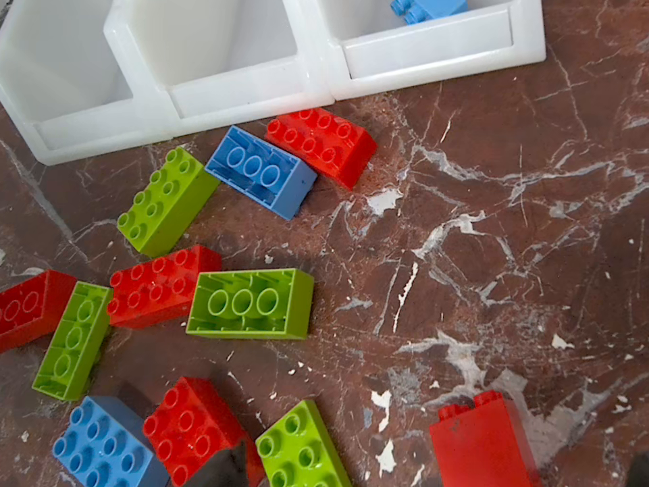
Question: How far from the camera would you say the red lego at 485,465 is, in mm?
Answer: I'd say 167 millimetres.

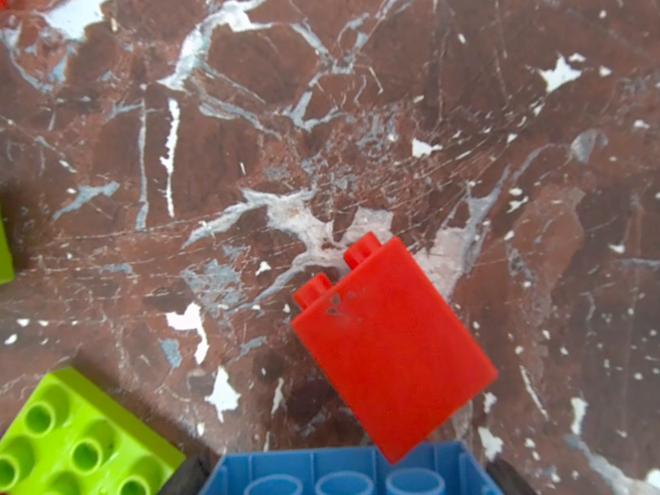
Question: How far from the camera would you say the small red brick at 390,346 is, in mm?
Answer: I'd say 93 millimetres.

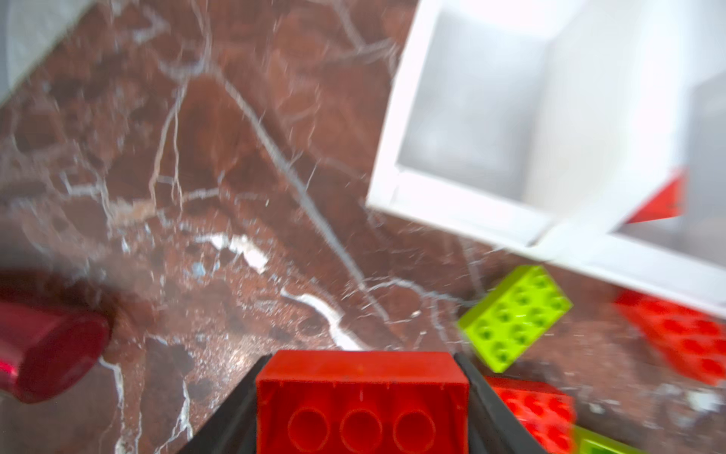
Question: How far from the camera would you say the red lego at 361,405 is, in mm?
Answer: I'd say 71 millimetres.

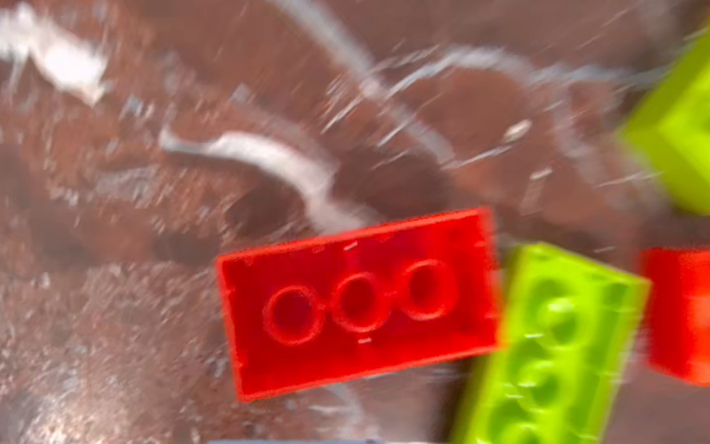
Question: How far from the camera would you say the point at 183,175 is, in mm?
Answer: I'd say 139 millimetres.

